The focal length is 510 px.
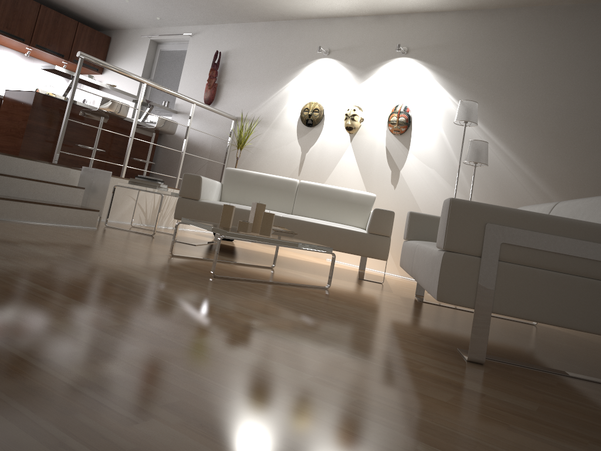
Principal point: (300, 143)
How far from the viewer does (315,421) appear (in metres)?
1.04

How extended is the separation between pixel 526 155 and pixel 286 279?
2.73m

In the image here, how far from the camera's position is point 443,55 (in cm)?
535

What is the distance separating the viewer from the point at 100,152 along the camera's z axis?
6436mm

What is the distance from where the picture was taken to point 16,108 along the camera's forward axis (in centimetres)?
580

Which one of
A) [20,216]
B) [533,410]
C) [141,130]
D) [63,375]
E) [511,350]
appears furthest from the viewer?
[141,130]

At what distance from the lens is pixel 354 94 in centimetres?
580

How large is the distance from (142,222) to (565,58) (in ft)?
14.7

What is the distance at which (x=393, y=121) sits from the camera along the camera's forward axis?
5411 mm

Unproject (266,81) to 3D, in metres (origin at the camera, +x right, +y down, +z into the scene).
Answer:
(-0.43, -0.78, 6.50)

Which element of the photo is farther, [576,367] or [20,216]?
[20,216]

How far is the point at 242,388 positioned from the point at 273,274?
7.29 feet

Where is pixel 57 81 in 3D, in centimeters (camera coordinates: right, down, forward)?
(-394, -99, 834)

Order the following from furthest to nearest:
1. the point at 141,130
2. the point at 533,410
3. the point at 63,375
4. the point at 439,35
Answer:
the point at 141,130 > the point at 439,35 > the point at 533,410 > the point at 63,375

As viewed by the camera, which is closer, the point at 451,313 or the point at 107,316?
the point at 107,316

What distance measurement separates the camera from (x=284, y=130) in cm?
619

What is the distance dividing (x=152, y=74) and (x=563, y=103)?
5.69m

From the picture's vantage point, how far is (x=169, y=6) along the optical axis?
6.85m

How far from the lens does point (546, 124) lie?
469cm

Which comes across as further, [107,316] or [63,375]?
[107,316]

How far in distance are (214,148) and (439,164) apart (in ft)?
9.76

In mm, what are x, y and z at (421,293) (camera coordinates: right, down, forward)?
(847, 1052, 3590)

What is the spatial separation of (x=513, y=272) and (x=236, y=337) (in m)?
1.03
